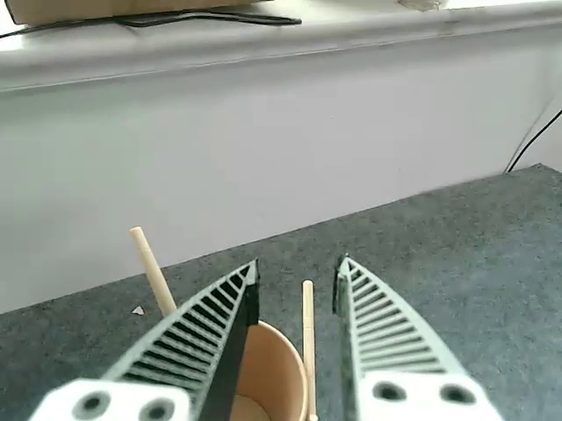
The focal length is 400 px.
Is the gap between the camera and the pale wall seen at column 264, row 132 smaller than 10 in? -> No
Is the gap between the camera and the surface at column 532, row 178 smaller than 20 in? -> No
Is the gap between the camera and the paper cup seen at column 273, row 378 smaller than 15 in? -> Yes
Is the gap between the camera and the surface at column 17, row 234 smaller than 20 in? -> Yes
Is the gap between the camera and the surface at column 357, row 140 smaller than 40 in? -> Yes
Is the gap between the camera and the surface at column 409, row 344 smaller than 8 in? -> Yes
